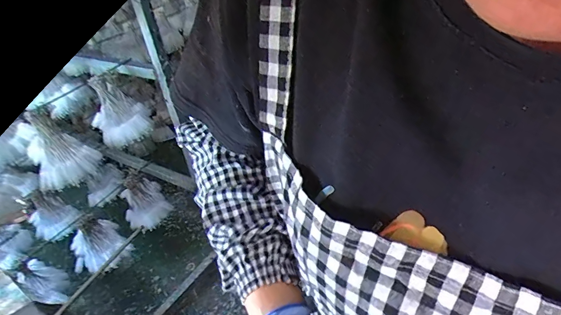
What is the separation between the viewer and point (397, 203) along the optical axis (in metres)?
0.206

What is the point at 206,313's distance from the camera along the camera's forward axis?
1210 millimetres

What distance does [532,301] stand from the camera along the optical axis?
163mm

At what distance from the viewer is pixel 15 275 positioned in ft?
3.474

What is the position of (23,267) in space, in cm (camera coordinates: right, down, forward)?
(-74.4, 31.7, 107.2)

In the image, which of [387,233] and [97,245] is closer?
[387,233]

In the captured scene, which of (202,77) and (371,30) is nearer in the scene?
(371,30)

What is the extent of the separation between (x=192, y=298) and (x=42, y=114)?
729 millimetres

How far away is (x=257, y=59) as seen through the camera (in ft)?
0.790

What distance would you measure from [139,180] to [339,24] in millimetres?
1261

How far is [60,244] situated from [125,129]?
66.2 cm

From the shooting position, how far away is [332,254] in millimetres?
221

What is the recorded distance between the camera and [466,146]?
180mm

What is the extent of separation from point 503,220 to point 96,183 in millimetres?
1476

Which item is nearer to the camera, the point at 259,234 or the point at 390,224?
the point at 390,224

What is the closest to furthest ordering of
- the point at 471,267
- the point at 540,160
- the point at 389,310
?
1. the point at 540,160
2. the point at 471,267
3. the point at 389,310

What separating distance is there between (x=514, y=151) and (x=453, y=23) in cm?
6.4

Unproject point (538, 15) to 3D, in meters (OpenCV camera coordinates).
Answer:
(0.064, -0.035, 0.093)

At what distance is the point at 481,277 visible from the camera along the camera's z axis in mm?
179

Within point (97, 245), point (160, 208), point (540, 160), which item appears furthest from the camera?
point (160, 208)

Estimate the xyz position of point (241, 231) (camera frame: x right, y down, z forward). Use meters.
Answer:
(-0.037, 0.071, 0.355)

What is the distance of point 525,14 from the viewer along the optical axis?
0.095m

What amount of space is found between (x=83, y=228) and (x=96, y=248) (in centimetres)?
7.9
